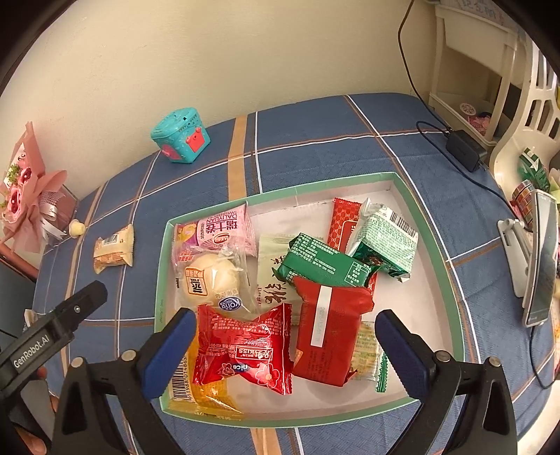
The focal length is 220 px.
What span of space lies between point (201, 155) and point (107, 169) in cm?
36.5

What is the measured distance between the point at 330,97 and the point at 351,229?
341 millimetres

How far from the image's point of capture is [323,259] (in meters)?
0.17

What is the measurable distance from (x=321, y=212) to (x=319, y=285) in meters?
0.11

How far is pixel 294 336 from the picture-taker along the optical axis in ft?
0.56

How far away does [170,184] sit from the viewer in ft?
1.07

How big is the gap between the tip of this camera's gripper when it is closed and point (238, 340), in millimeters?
43

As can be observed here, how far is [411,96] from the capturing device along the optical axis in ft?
1.15

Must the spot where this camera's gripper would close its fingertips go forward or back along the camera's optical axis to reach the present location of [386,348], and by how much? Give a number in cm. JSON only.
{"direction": "back", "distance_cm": 4.2}

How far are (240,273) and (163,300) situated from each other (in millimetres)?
107

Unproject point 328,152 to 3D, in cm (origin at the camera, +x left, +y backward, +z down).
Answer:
(-6.5, -28.4, -13.5)

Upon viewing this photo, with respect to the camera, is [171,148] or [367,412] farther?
[171,148]

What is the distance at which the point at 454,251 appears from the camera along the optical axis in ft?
0.62

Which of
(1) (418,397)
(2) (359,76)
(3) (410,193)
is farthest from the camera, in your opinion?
(2) (359,76)

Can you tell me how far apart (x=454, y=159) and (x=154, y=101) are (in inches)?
23.65

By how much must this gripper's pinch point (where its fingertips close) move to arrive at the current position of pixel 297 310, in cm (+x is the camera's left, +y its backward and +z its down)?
(-1.0, -4.9, 1.8)

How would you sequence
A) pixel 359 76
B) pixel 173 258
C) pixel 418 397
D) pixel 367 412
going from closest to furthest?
pixel 418 397 < pixel 367 412 < pixel 173 258 < pixel 359 76

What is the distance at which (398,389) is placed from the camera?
0.14 m

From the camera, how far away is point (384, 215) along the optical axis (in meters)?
0.18

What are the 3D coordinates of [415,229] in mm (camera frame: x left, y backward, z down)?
(-142, -201, -18)

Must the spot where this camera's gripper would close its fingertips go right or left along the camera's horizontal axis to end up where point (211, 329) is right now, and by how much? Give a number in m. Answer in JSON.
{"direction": "left", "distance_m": 0.055}

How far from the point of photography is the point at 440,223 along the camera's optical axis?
20.8cm

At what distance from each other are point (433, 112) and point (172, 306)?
1.897 ft

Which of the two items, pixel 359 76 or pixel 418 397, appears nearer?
pixel 418 397

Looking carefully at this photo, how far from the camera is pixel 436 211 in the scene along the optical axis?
215 millimetres

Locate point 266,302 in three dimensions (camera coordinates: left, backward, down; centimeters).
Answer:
(1.5, -18.9, 5.0)
